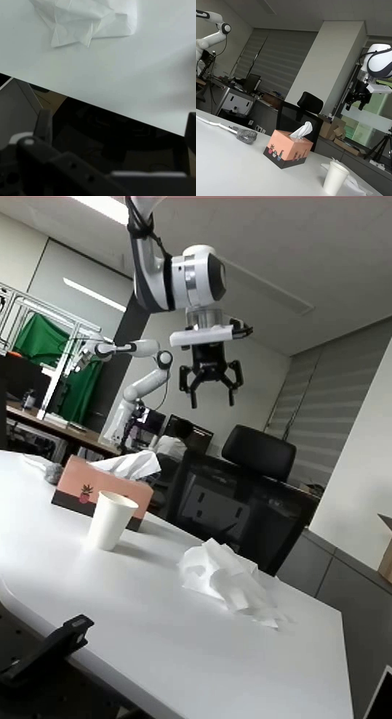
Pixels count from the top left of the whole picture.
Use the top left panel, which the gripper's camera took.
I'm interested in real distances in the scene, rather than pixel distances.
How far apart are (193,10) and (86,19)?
19.6cm

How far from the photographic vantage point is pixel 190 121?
0.162m

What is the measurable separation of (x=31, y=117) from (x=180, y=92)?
1.365m

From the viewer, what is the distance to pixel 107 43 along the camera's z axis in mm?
564

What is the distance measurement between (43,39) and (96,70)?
155 mm

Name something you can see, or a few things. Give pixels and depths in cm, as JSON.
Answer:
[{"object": "table", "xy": [126, 66], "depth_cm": 58.4}]

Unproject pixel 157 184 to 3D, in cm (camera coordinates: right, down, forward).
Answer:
(2.1, 3.2, 9.5)

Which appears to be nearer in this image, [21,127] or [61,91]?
[61,91]

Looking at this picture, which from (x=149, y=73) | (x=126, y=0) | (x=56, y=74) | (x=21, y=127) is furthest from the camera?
(x=21, y=127)

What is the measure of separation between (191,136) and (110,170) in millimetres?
659

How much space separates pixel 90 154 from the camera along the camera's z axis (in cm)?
81.8

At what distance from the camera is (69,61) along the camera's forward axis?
2.073ft

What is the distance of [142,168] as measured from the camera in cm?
77.1

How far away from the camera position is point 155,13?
1.615 feet

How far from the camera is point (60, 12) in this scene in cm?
50.3

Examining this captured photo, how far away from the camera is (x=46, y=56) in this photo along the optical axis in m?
0.644

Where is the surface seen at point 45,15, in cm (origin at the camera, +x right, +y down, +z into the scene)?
(-12.3, -19.3, 56.9)

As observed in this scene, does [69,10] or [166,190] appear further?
[69,10]
